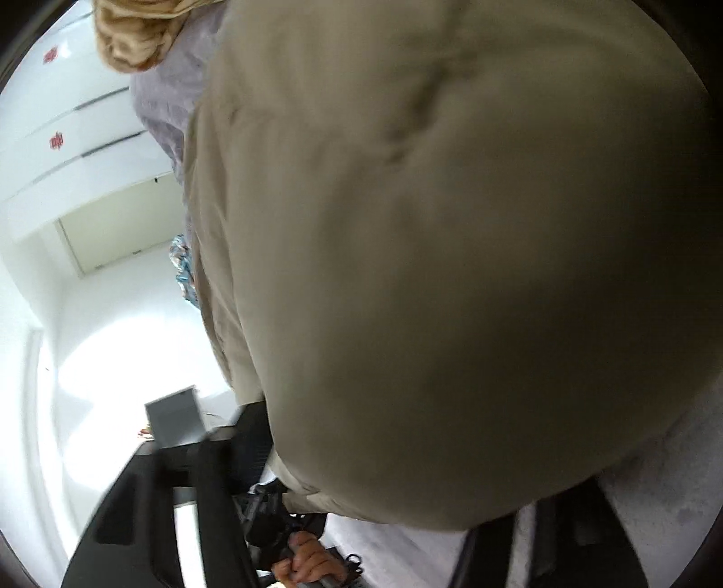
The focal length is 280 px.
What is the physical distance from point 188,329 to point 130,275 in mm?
1030

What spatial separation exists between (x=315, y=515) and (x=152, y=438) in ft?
5.430

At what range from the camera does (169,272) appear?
7.205ft

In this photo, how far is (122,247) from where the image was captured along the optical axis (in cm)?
201.3

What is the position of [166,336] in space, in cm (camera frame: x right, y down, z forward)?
(-144.6, 20.9, 179.3)

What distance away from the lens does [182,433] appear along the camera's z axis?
1362 millimetres

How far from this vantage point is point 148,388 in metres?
1.497

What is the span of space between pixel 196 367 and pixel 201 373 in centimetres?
6.2

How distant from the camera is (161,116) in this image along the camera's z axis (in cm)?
35.5

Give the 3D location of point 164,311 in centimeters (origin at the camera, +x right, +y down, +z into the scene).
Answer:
(-157.2, 1.8, 192.4)

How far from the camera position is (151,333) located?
69.61 inches

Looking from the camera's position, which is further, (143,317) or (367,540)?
(143,317)

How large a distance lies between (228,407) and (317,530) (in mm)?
1534

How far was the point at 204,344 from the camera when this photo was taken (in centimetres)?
184.0

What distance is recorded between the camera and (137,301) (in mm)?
1902

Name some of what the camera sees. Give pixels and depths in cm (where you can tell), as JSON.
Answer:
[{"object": "grey flat panel", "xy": [174, 416], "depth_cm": 141.0}, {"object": "jacket", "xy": [452, 272]}]
